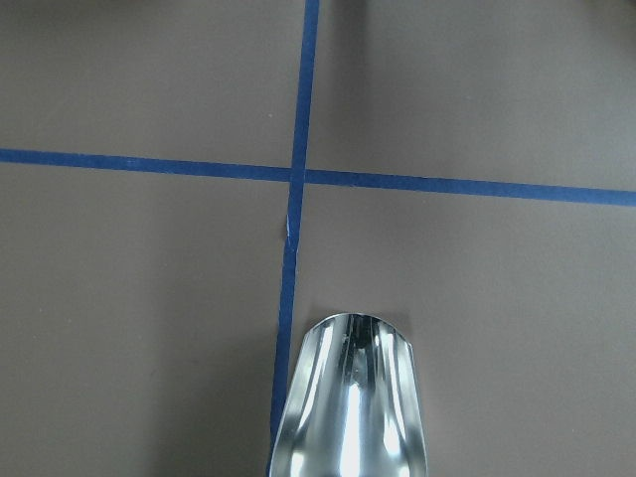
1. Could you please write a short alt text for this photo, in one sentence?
A shiny, scoop-like metal object over a grey surface marked with crossing blue lines.
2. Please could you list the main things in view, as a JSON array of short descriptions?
["shiny rounded metal object", "grey surface", "blue lines"]
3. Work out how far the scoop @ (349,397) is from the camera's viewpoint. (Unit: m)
0.302m
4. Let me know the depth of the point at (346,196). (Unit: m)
0.325m
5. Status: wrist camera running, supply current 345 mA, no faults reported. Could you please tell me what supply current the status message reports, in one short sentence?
The reported supply current is 345 mA.
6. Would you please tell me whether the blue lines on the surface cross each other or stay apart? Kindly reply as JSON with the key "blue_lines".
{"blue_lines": "cross each other"}
